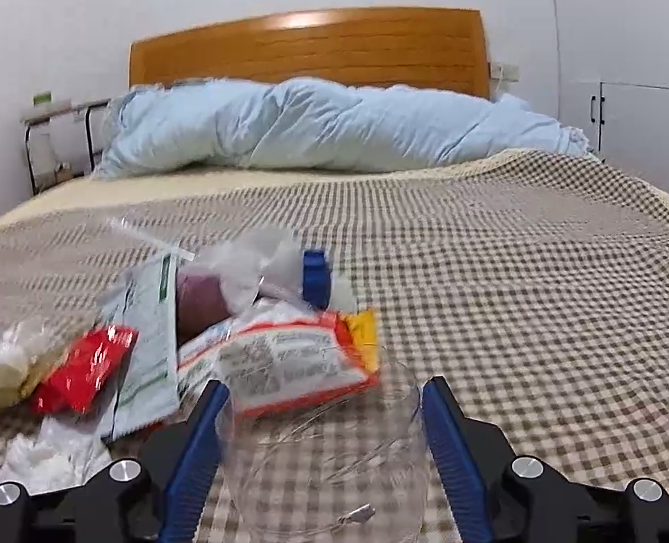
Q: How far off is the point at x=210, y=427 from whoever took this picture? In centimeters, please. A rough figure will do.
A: 10 centimeters
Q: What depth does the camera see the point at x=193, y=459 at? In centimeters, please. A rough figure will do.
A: 8 centimeters
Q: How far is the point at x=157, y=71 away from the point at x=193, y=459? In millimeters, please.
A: 2233 millimeters
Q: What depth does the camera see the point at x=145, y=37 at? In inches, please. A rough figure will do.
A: 72 inches
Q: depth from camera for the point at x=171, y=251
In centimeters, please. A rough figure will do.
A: 32 centimeters
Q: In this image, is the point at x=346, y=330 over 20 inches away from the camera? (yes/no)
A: No
